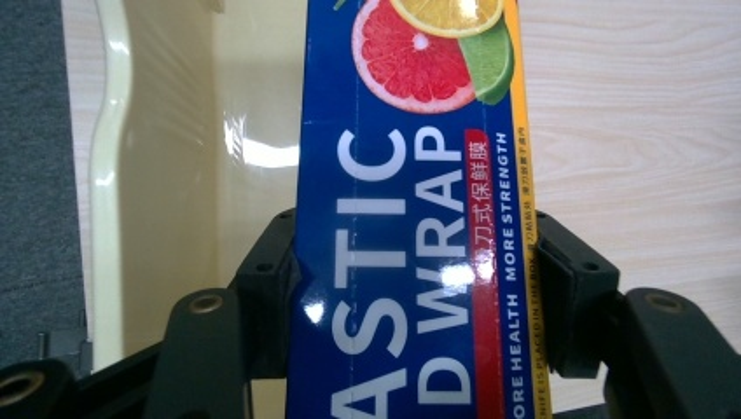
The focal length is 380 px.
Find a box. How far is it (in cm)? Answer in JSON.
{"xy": [418, 327], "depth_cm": 7.9}
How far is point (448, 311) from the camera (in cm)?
8.0
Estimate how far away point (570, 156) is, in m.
0.360
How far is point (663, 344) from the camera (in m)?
0.056
